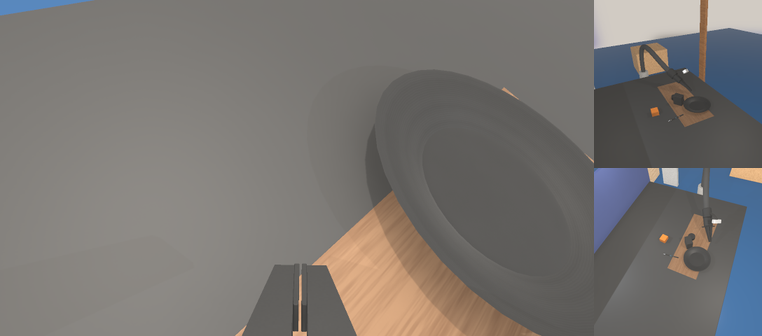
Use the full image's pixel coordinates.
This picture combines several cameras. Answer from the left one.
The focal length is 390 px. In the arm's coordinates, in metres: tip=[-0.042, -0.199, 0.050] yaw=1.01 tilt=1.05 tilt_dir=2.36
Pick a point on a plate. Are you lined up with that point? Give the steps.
Plate: pixel (494, 196)
Where the gripper would land if it went straight down: (276, 300)
Error right in the image ~ 0.133 m
Error up in the image ~ 0.080 m
Image right, in the arm's axes = (cos(yaw), sin(yaw)) = (cos(1.01), sin(1.01)) = (0.532, 0.847)
Image up, in the arm's axes = (-sin(yaw), cos(yaw)) = (-0.847, 0.532)
Move = error right * image right + error up * image up = 0.133 * (0.532, 0.847) + 0.080 * (-0.847, 0.532) = (0.003, 0.155) m
Goal = tip + move = (-0.042, -0.199) + (0.003, 0.155) = (-0.039, -0.044) m
Length of the move = sqrt(0.003**2 + 0.155**2) = 0.155 m
Lined up (within 0.02 m)? 0.155 >= 0.02, so no
